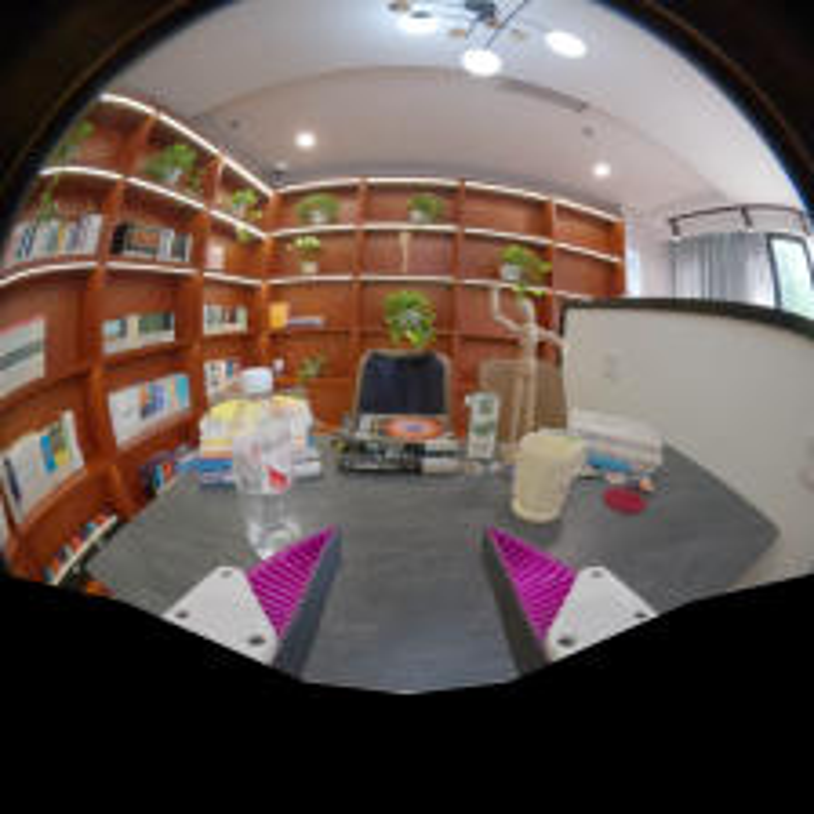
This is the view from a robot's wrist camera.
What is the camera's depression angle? Around 15 deg.
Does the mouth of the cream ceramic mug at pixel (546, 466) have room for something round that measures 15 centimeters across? No.
